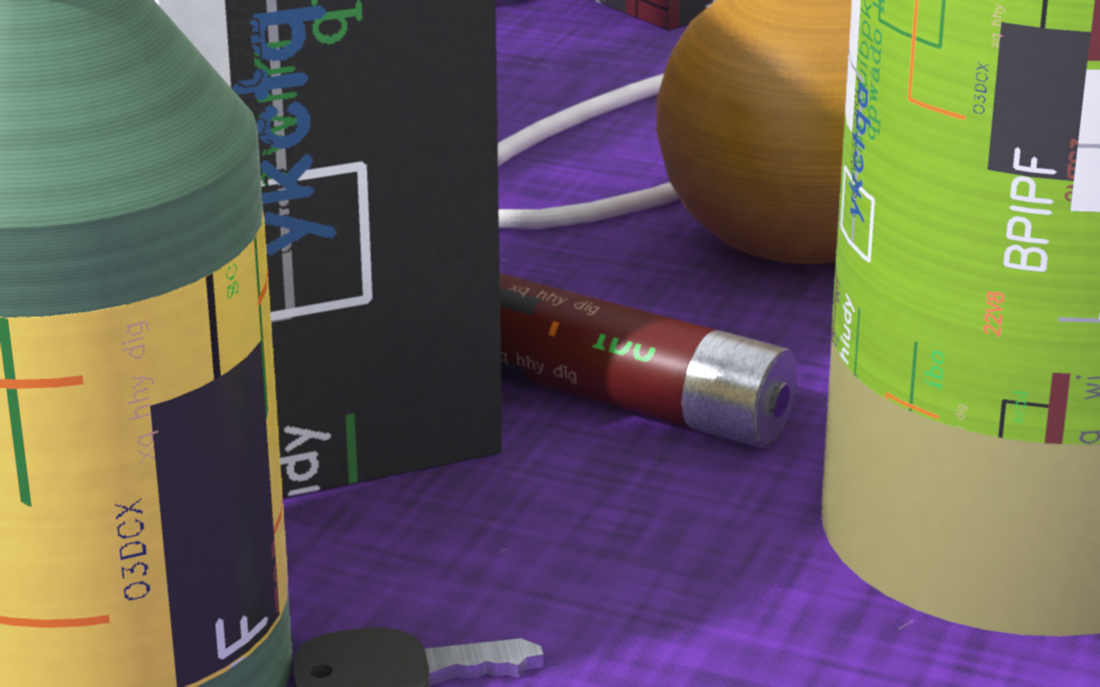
The battery @ [646, 362] is at a depth of 0.475 m.
The depth at point [412, 200] is 0.439 m.
From where the picture was taken, the key @ [404, 659] is about 0.404 m away.
The depth offset of point [510, 265] relative to point [1012, 283] is 0.165 m.
